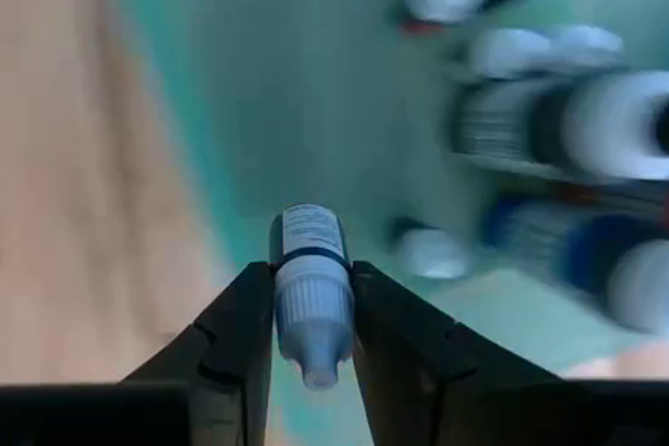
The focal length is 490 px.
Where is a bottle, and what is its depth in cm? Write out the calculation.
Pixel: (538, 127)
Opposite edges: (592, 74), (595, 180)
Apparent span = sqrt((595 - 592)^2 + (180 - 74)^2) = 106 px
Actual span ≈ 3.3 cm
Depth = focal length * actual span / apparent span = 490 * 3.3 / 106 = 15.3 cm
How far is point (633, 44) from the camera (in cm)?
21.3
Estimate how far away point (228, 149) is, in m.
0.211
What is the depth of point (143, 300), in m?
0.218
